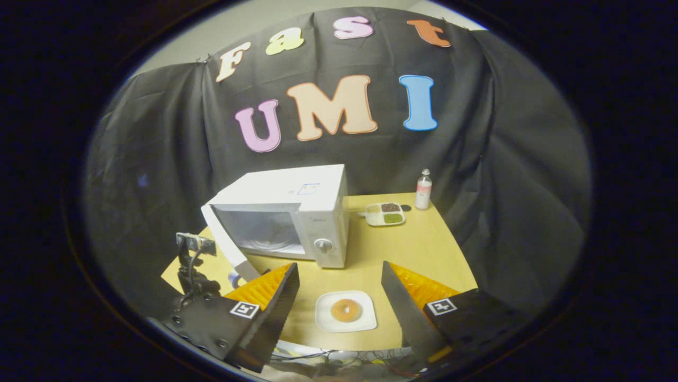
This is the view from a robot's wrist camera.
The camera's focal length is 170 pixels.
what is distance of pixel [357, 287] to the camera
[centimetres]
Close to 39.5 centimetres.
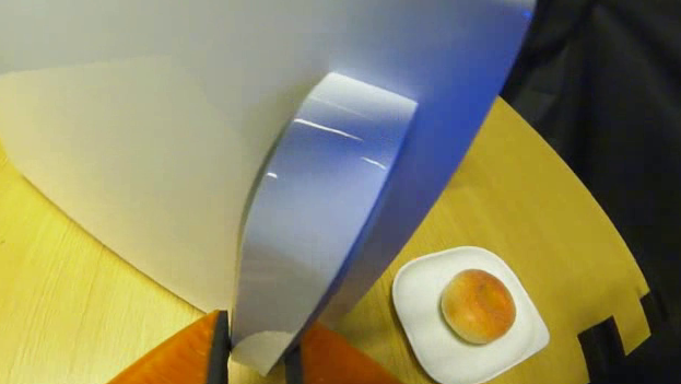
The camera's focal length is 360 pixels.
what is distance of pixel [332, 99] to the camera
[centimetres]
Close to 7.4 centimetres.
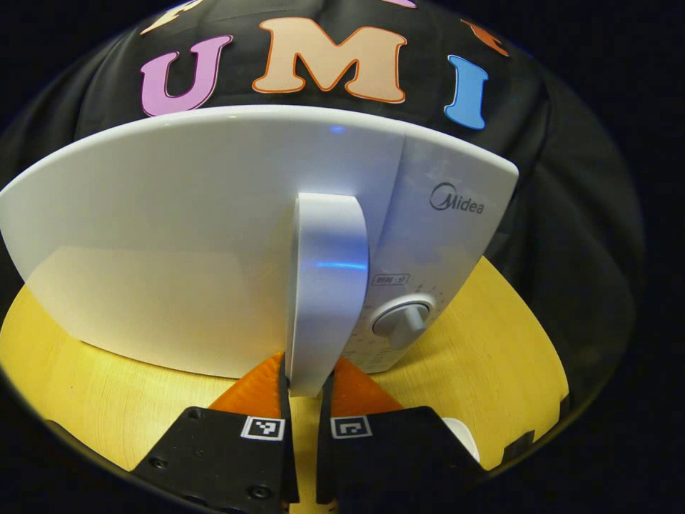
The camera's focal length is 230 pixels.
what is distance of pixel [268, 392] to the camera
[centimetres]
Close to 8.6 centimetres.
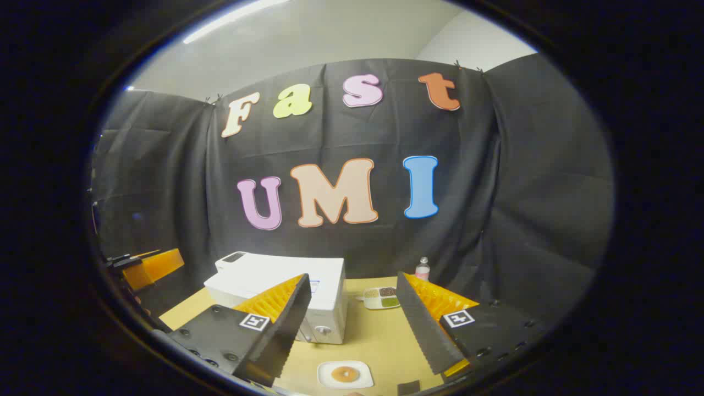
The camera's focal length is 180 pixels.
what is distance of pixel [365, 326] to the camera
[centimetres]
Close to 47.6 centimetres.
